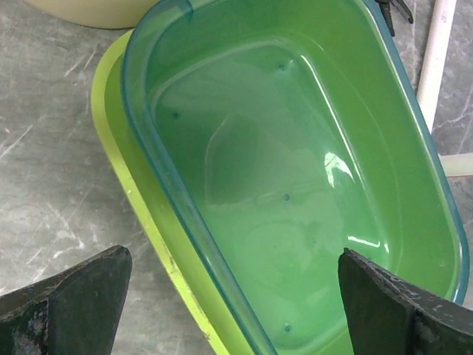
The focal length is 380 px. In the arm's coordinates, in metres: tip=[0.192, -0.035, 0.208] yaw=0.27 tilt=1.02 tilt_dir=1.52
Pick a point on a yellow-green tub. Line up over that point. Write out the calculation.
Yellow-green tub: at (133, 204)
Spot straight below the gripper: (159, 243)
Gap right in the image ≈ -0.018 m
Gap up in the image ≈ 0.027 m
Image right, in the arm's axes = (cos(yaw), sin(yaw)) = (cos(0.27), sin(0.27)) = (0.964, 0.267)
Image up, in the arm's axes = (-sin(yaw), cos(yaw)) = (-0.267, 0.964)
Move = gap right * image right + gap up * image up = -0.018 * (0.964, 0.267) + 0.027 * (-0.267, 0.964) = (-0.025, 0.021) m
New position = tip + move = (0.192, -0.035) + (-0.025, 0.021) = (0.167, -0.014) m
Distance to move = sqrt((-0.025)^2 + 0.021^2) = 0.033 m
Lined up before the move (within 0.02 m)? 0.033 >= 0.02, so no
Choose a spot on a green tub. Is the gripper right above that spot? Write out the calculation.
Green tub: at (289, 174)
Spot straight below the gripper: (159, 243)
Gap right in the image ≈ 0.153 m
Gap up in the image ≈ 0.070 m
Image right, in the arm's axes = (cos(yaw), sin(yaw)) = (cos(0.27), sin(0.27)) = (0.964, 0.267)
Image up, in the arm's axes = (-sin(yaw), cos(yaw)) = (-0.267, 0.964)
Move = gap right * image right + gap up * image up = 0.153 * (0.964, 0.267) + 0.070 * (-0.267, 0.964) = (0.129, 0.108) m
New position = tip + move = (0.192, -0.035) + (0.129, 0.108) = (0.321, 0.073) m
Distance to move = sqrt(0.129^2 + 0.108^2) = 0.168 m
Lined up (within 0.02 m)? 0.168 >= 0.02, so no
